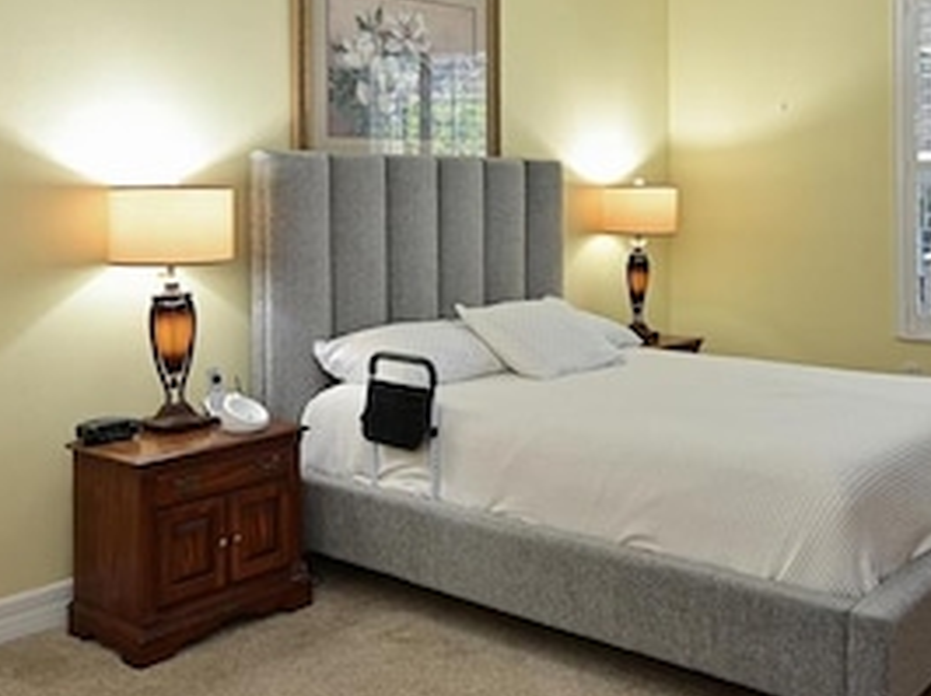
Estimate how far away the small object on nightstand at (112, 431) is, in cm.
333.2
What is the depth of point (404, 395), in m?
3.49
